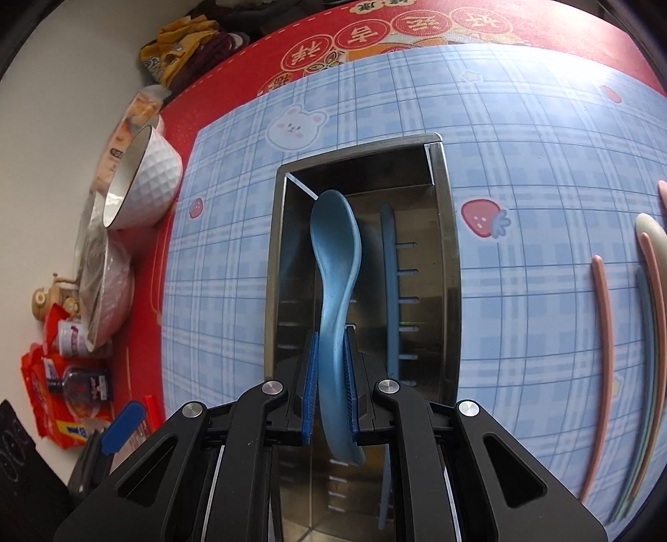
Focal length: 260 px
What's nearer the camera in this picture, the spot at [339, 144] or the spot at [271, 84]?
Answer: spot at [339, 144]
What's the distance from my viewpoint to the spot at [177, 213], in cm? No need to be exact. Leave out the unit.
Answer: 27
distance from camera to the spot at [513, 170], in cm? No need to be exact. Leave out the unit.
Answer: 12
